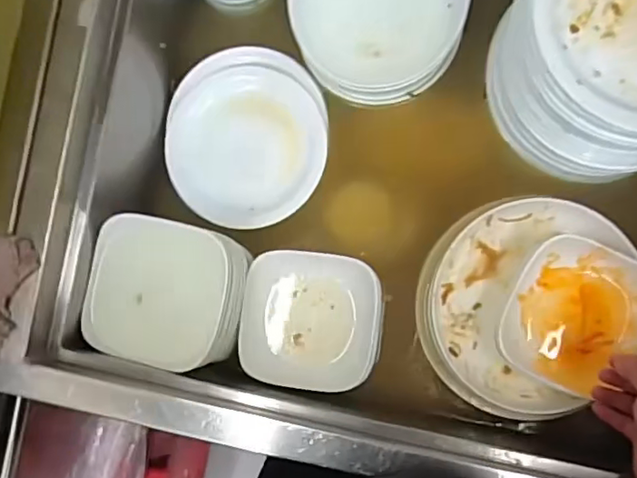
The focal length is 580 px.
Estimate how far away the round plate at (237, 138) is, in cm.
70.1
